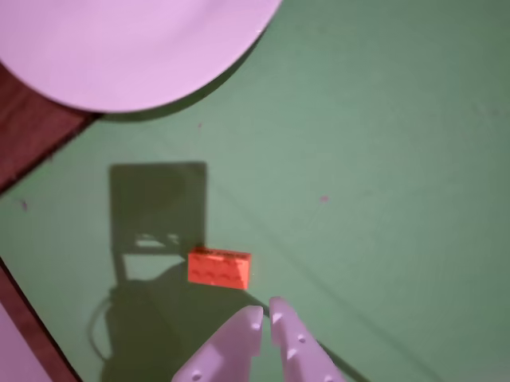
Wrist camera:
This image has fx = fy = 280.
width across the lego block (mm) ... 20
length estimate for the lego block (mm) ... 36
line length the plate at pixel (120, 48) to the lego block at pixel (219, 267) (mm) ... 134
